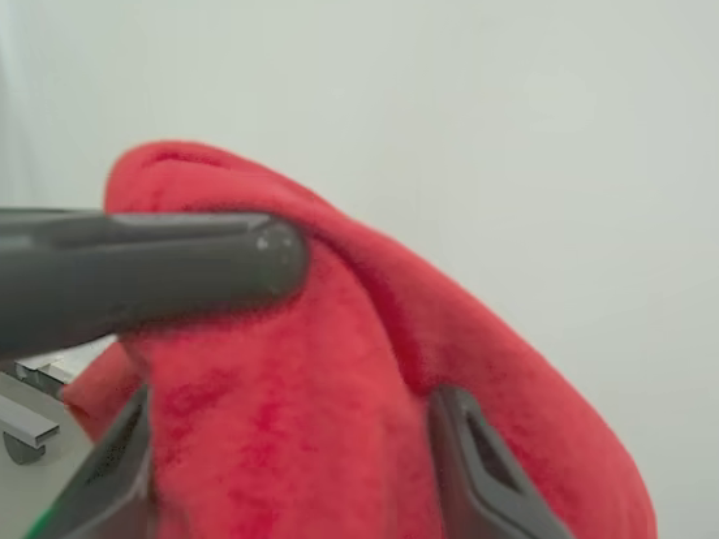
**Question:** What's the depth to the surface at [563, 73] in centimeters?
**Answer:** 55.5

**Question:** dist the surface at [563, 73] to the surface at [525, 244] in centimeters?
**Answer:** 14.3

**Question:** What distance separates the surface at [530, 4] from the camera in centimeters?
**Answer:** 55.7

